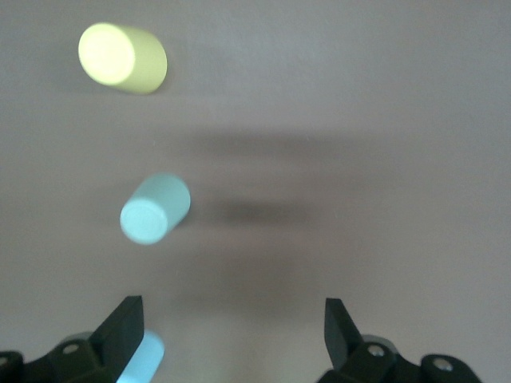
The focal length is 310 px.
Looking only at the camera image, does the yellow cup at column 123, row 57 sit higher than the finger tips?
Yes.
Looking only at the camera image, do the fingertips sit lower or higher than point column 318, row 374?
Higher.
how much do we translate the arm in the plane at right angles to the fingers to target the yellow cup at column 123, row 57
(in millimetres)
Left by 120 mm and up by 176 mm.
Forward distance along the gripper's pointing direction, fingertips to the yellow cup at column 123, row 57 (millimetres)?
162 mm.
